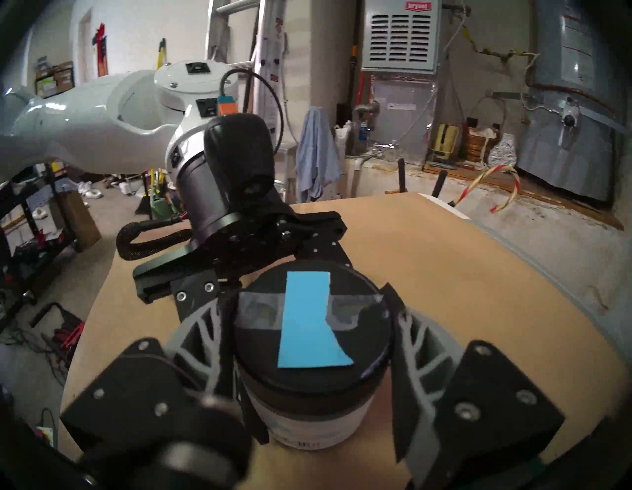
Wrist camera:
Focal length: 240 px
Compute the norm of the vector from the point at x=438, y=75 to the point at x=485, y=195. I need it in centimeters.
I'd say 63.1 cm.
Which is farther out, the point at x=86, y=247 or the point at x=438, y=75?
It would be the point at x=86, y=247.
How far back from the lens is the point at x=429, y=205 (centimeters)?
37.9 cm from the camera.
Estimate how far from the lens the point at x=345, y=353 is. I need it in centimeters.
I'd estimate 8.6 cm.
At what distance from the camera does the point at x=485, y=195 appear (centimeters)?
That's 104.8 cm.
what is distance of the point at x=430, y=325 to the camera
I need it in centimeters.
I'd estimate 8.7 cm.
How far is the point at x=465, y=130 from me, looking through this camera (centimeters)?
The point at x=465, y=130 sits about 127.0 cm away.
